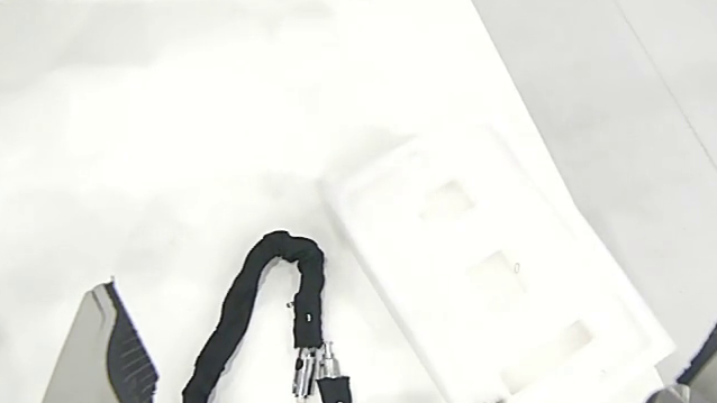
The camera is 52 centimeters above the work surface.
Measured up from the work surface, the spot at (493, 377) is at 3 centimeters.
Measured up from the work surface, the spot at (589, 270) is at 3 centimeters.
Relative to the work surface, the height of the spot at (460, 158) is 3 centimeters.
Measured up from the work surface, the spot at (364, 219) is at 4 centimeters.
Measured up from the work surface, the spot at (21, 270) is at 0 centimeters.
